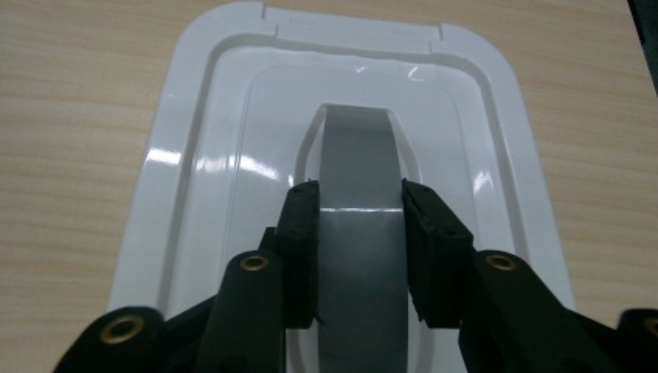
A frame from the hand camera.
Of the two, the point at [235, 280] and the point at [241, 151], the one nearest the camera is the point at [235, 280].
The depth of the point at [394, 286] is 0.084 m.
In this image, the depth of the point at [59, 255] is roughly 0.130 m.
Measured from the camera, the closer of the point at [500, 58] and the point at [76, 250] is the point at [76, 250].
